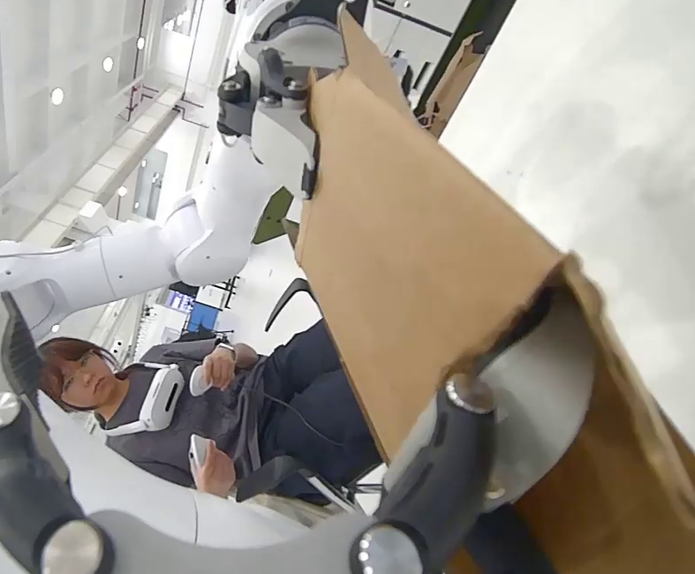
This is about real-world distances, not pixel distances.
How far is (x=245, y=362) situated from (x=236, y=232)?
0.657 metres

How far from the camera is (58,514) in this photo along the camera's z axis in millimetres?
55

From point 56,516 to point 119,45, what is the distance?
7.668 m

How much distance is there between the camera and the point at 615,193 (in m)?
0.331

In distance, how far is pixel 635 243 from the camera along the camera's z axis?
30.8 centimetres

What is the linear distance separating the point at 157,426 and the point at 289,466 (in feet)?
1.092

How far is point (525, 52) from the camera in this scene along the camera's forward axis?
468 millimetres

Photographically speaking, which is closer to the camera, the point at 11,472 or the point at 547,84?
the point at 11,472

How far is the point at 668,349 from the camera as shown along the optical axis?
27.2cm

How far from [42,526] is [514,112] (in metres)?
0.512

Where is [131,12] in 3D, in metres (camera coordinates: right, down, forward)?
(-3.381, -4.394, 5.748)

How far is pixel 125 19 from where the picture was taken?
5696 mm

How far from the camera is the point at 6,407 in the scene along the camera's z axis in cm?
6.5

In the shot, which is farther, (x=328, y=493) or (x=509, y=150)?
(x=328, y=493)

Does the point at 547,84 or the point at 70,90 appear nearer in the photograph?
the point at 547,84

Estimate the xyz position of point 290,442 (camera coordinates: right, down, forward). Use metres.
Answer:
(-0.126, 0.335, 0.905)

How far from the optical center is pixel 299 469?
33.04 inches
